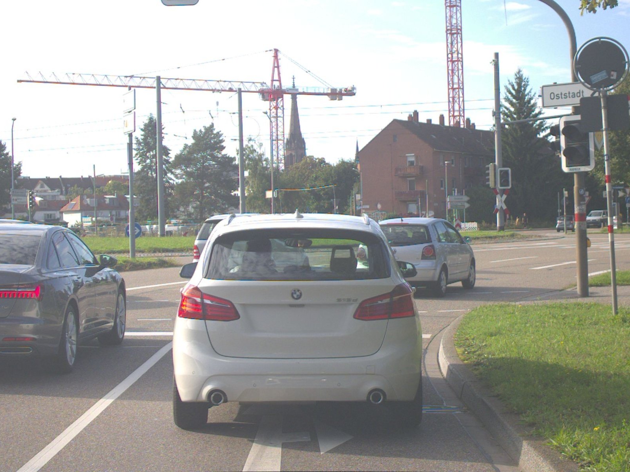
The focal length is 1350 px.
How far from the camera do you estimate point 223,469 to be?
8306 millimetres

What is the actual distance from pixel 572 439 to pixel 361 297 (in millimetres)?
1696

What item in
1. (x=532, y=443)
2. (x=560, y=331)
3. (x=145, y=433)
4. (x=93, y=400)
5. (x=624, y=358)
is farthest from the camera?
(x=560, y=331)

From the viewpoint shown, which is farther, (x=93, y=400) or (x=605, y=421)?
(x=93, y=400)

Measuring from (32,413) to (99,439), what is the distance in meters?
1.44

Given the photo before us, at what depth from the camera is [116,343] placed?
51.5ft

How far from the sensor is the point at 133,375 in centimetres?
1305

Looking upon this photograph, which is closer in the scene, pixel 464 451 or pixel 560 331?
pixel 464 451

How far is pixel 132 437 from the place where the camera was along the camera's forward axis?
951 cm

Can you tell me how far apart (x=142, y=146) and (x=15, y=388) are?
2664cm

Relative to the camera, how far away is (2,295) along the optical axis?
11.7m

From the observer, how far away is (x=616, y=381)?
10656mm

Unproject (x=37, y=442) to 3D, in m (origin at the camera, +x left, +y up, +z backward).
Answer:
(1.90, -1.41, -9.24)

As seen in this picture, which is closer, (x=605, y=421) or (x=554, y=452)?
(x=554, y=452)

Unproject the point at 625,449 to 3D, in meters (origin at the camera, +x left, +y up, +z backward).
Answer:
(-1.76, -1.21, -7.69)

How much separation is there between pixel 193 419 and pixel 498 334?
6.17 meters

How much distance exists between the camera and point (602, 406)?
927 cm

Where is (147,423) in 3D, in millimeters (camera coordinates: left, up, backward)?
(1252, -1395, -10108)

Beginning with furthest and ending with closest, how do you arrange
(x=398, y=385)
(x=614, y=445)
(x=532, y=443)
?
(x=398, y=385)
(x=532, y=443)
(x=614, y=445)

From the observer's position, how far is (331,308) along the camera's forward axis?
8.90 metres

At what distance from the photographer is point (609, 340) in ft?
45.9

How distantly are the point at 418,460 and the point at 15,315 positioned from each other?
4.79 metres

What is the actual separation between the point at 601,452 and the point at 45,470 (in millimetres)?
3346
